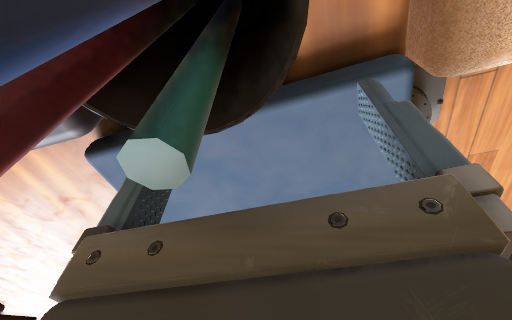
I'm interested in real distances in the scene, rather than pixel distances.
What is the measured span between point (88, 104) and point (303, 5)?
0.080 m

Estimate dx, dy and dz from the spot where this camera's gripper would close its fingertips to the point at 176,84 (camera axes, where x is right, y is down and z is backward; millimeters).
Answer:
(-21, 8, 99)

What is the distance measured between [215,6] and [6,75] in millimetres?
191

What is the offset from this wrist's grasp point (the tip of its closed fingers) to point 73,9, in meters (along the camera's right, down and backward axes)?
(-0.020, 0.010, 0.130)

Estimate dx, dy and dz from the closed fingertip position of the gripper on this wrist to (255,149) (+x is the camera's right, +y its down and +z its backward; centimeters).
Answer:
(-0.4, 1.4, -7.6)

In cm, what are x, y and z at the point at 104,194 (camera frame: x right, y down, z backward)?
(-19.1, 4.4, -31.7)

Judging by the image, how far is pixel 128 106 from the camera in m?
0.102

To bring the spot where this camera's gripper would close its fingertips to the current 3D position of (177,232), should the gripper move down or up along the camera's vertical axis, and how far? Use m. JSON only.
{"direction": "down", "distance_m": 0.045}

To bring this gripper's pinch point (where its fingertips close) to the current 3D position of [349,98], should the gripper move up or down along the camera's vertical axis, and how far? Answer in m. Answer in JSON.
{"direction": "up", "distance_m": 0.024}

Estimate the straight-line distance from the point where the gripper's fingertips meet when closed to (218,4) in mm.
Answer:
96

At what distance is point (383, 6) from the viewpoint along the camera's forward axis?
0.594 ft

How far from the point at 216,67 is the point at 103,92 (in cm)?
5.7

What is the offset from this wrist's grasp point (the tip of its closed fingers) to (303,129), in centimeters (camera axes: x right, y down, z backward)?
(3.7, -0.2, -6.2)

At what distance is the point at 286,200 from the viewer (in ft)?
0.899

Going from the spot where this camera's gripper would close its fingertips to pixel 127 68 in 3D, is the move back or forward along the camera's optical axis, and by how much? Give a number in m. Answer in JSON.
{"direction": "back", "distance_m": 0.036}

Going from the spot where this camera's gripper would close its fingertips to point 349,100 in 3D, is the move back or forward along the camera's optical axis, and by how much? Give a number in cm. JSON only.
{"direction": "forward", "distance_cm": 4.4}

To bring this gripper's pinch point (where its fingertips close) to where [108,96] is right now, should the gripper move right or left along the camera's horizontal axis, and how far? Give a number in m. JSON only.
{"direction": "left", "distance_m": 0.062}

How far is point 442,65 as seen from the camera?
0.578 metres

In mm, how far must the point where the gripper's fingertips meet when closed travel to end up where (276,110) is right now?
55

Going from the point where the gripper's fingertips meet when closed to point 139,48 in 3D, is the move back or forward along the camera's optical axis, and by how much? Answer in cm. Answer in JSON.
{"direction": "back", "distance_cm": 7.0}
